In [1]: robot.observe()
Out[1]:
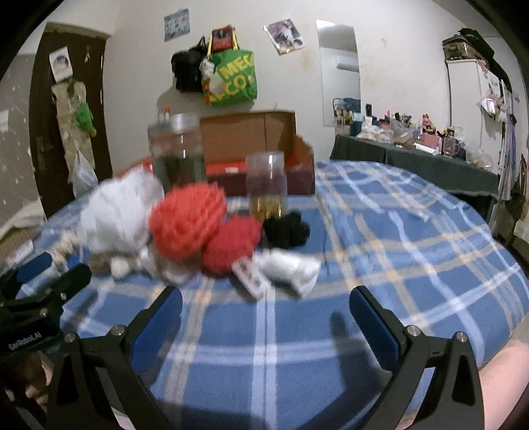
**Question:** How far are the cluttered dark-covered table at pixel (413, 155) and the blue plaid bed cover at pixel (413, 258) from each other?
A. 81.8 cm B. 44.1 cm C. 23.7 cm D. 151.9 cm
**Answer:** A

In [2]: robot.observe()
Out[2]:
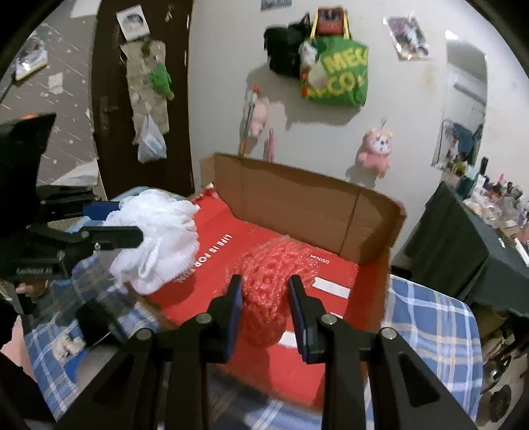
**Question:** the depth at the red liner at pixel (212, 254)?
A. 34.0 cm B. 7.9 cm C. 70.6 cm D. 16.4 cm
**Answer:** A

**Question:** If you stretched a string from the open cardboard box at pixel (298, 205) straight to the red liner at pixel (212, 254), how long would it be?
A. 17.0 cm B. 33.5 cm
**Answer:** A

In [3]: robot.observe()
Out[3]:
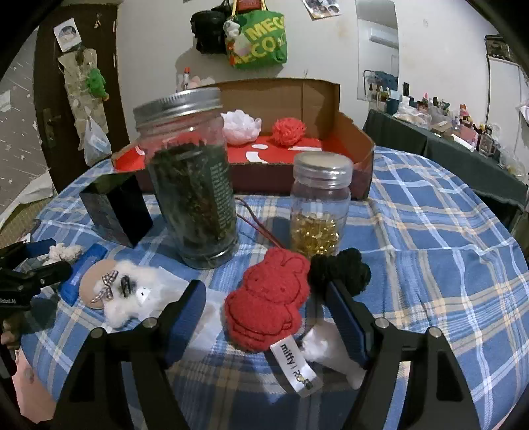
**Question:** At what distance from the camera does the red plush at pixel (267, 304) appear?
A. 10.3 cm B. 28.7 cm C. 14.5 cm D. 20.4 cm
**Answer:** A

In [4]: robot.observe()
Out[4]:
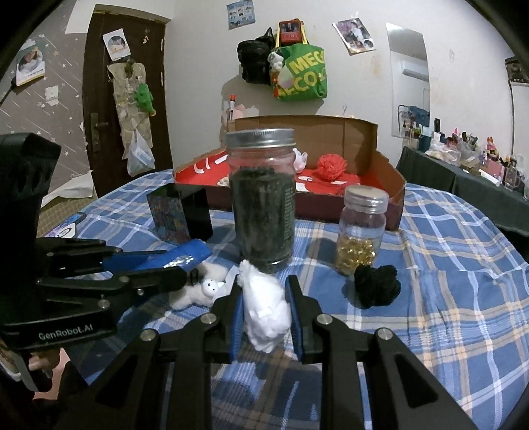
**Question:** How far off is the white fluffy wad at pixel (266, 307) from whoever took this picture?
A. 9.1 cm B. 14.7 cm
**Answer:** A

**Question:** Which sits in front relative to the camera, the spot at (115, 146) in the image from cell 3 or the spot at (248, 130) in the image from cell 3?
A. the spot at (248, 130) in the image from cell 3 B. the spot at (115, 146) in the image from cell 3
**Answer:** A

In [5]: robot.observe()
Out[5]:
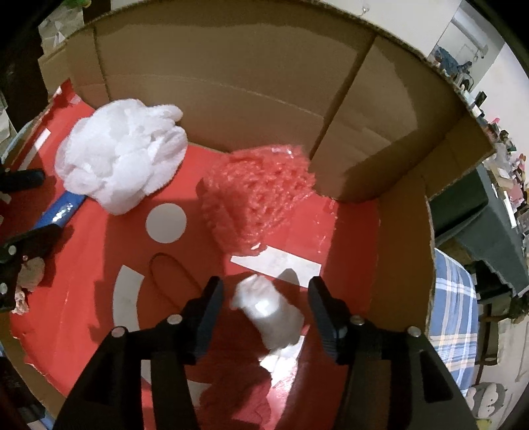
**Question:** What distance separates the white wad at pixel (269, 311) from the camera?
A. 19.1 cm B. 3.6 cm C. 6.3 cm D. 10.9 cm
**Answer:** D

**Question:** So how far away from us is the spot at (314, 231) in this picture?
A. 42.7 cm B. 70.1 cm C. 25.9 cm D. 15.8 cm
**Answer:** D

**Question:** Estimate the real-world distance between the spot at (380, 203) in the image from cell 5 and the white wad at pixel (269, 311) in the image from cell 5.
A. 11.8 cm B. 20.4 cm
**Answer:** A

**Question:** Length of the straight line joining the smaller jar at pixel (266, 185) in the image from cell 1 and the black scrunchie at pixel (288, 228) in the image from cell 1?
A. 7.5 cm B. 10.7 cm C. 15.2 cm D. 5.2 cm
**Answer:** D

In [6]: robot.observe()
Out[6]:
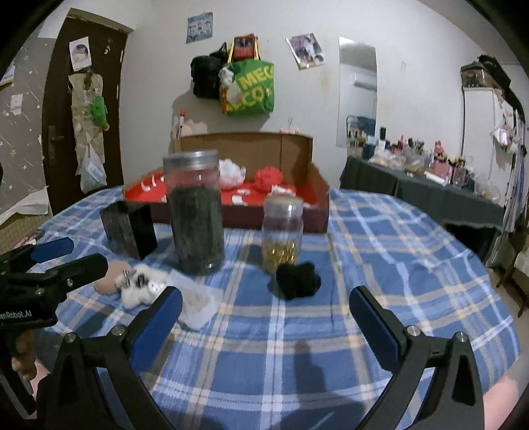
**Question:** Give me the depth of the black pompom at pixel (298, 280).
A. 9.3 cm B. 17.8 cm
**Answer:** B

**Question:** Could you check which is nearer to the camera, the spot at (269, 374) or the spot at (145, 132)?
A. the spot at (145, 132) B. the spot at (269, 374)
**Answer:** B

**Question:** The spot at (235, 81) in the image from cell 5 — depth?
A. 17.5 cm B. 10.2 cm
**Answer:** B

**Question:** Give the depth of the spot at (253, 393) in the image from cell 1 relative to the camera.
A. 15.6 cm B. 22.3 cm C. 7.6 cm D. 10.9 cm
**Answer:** C

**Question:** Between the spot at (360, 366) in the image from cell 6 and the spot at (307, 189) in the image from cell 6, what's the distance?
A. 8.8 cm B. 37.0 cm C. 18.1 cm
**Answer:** B

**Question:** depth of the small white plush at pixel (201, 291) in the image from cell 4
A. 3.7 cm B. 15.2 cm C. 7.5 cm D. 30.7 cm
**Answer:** B

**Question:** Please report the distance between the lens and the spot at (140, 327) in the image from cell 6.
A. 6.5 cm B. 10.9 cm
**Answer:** A

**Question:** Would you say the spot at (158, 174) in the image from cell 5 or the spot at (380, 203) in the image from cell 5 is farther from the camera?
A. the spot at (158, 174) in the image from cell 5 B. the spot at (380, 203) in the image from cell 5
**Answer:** B

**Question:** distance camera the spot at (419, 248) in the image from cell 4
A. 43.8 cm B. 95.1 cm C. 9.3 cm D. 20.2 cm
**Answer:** D

